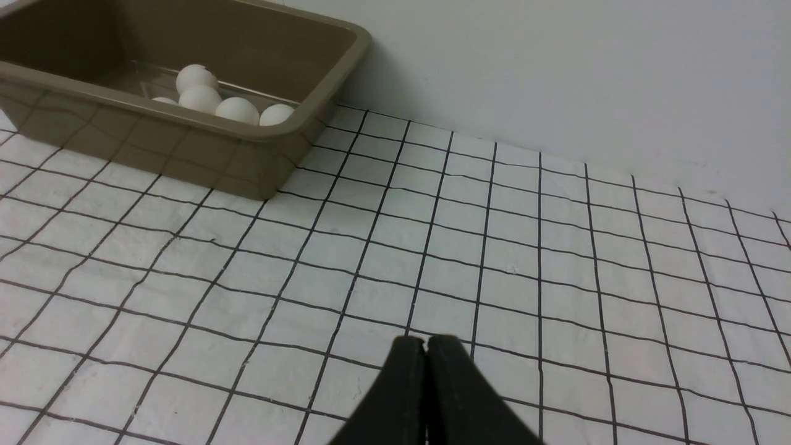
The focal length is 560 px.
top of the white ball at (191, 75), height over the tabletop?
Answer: 1.6 inches.
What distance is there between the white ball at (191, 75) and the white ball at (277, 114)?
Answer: 4.1 inches.
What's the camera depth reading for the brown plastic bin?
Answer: 22.0 inches.
